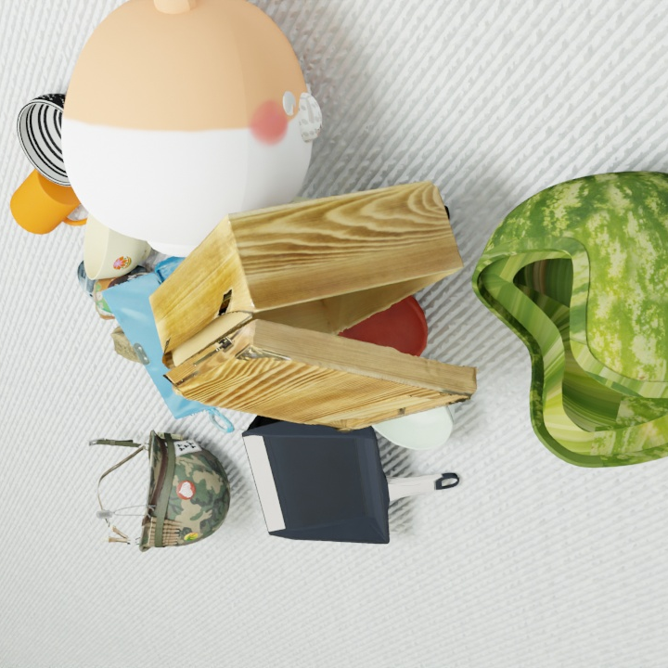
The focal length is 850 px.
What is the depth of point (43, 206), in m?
1.173
